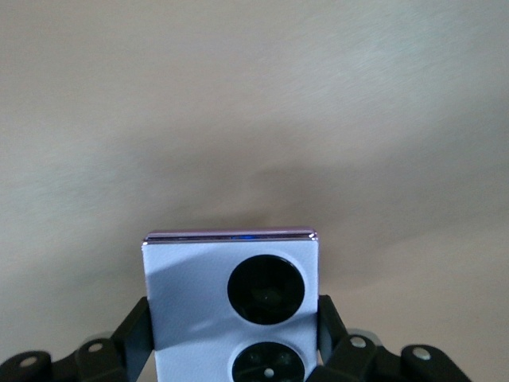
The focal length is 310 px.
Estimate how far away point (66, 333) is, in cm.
24.9
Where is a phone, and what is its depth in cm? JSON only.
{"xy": [232, 294], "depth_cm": 12.9}
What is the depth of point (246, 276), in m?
0.13
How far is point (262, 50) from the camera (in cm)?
19.1
